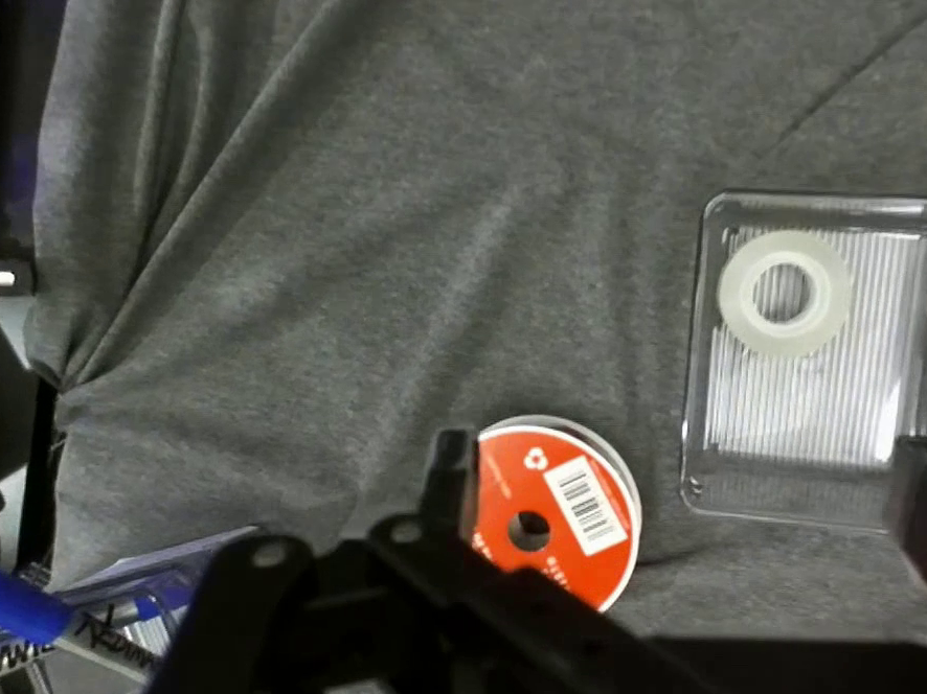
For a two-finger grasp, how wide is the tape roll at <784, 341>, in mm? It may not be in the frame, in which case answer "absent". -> 59 mm.
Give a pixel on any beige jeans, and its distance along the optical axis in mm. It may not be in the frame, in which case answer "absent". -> absent
